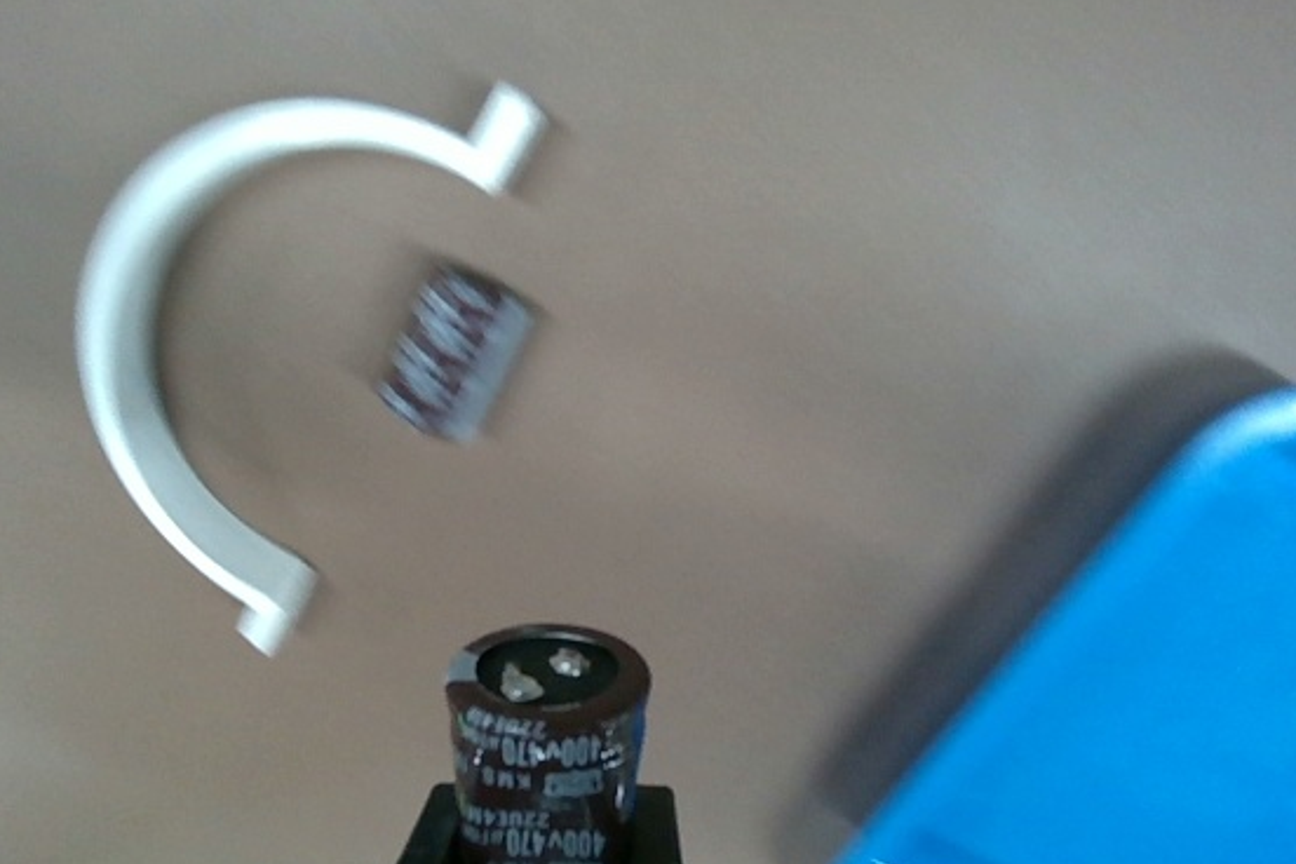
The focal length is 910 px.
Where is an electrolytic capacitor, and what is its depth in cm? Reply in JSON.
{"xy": [545, 858], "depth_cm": 13.0}
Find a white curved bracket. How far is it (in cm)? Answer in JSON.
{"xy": [123, 334], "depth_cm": 27.8}
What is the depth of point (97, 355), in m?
0.271
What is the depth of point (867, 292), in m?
0.283
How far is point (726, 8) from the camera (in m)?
0.251
